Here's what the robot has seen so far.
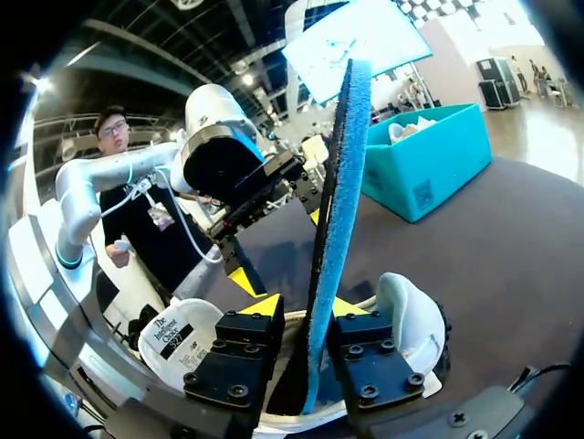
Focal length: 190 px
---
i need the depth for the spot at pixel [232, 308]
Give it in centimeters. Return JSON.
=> {"result_cm": 38.0}
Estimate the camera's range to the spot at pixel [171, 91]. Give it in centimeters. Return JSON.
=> {"result_cm": 320.6}
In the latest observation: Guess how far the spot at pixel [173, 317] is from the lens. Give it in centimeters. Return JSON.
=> {"result_cm": 10.2}
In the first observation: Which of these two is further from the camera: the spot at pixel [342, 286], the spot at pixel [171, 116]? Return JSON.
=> {"result": "spot at pixel [171, 116]"}
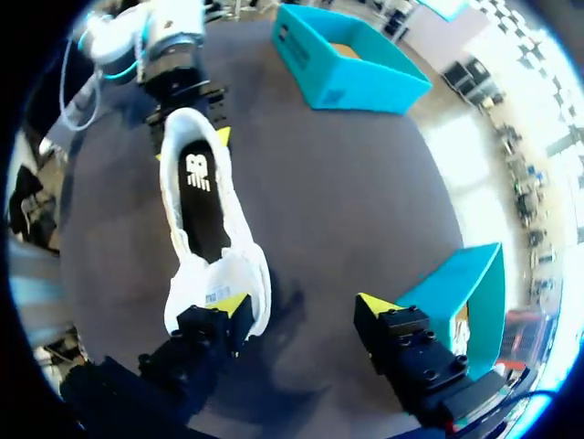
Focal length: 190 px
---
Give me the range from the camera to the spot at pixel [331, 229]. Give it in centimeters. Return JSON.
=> {"result_cm": 30.4}
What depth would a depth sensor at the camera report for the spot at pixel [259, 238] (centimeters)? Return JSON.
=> {"result_cm": 27.1}
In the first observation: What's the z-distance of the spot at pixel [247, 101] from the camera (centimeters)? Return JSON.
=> {"result_cm": 562.0}
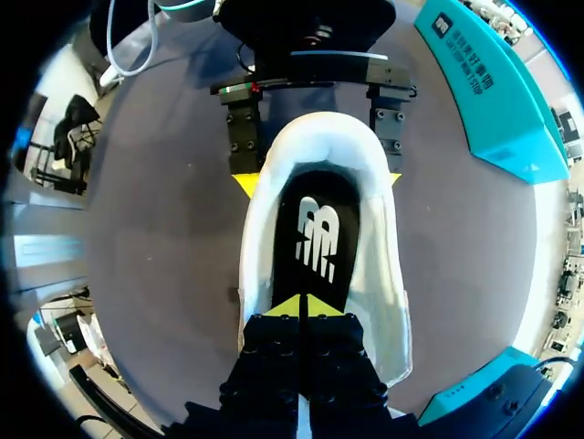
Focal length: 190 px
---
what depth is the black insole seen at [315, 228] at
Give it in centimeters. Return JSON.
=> {"result_cm": 13.5}
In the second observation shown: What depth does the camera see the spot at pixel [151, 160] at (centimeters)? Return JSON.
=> {"result_cm": 24.1}
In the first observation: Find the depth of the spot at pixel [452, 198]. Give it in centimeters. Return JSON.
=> {"result_cm": 28.4}
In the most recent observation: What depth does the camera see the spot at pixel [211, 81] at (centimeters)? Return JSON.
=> {"result_cm": 17.7}
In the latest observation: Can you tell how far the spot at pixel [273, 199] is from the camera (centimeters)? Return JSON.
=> {"result_cm": 9.8}
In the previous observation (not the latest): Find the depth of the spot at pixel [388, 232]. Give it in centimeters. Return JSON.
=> {"result_cm": 33.5}
